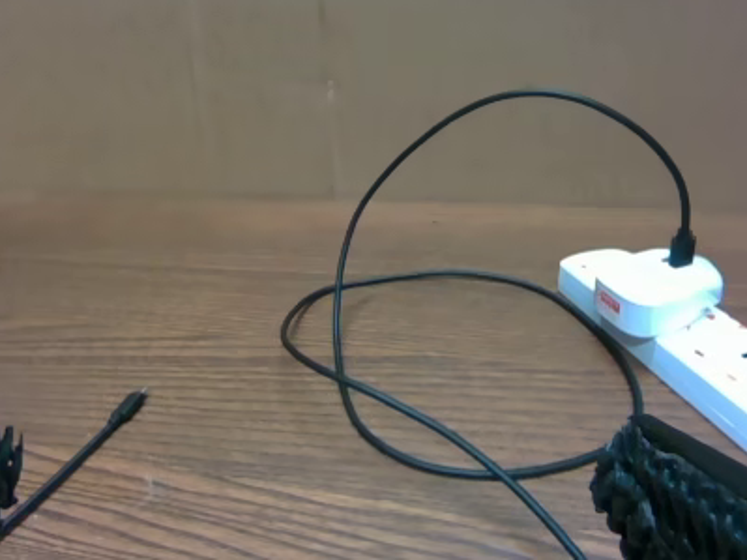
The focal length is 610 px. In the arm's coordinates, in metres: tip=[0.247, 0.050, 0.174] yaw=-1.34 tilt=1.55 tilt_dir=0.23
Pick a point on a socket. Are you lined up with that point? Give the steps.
Socket: pixel (731, 362)
Spot straight below the gripper: below the image
Offset right in the image ≈ 0.215 m
Offset up in the image ≈ 0.202 m
Image right, in the arm's axes = (cos(yaw), sin(yaw)) = (cos(-1.34), sin(-1.34)) = (0.229, -0.973)
Image up, in the arm's axes = (-sin(yaw), cos(yaw)) = (0.973, 0.229)
Move = offset right × image right + offset up × image up = 0.215 × (0.229, -0.973) + 0.202 × (0.973, 0.229) = (0.246, -0.163) m
New position = tip + move = (0.247, 0.050) + (0.246, -0.163) = (0.493, -0.113) m
Distance to move = √(0.246² + (-0.163)²) = 0.295 m
Lined up (within 0.02 m)? 0.295 ≥ 0.02, so no
